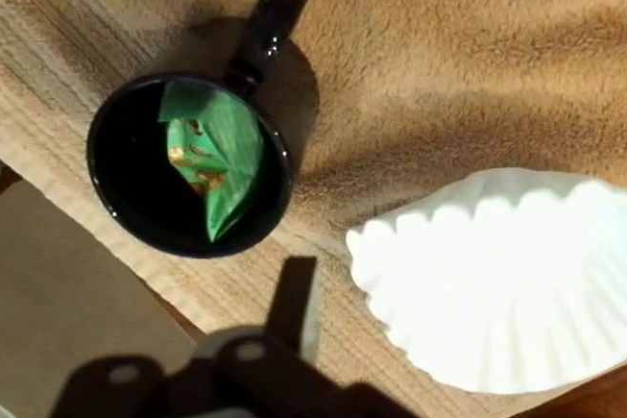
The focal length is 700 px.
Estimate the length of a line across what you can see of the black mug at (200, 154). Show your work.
Real size ≈ 11.4 cm
Edges: (121, 224), (307, 62)
Size in pixels = √((307 - 121)² + (224 - 62)²) = 247 px
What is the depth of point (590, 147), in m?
0.356
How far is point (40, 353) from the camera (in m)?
1.518
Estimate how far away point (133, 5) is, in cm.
34.6
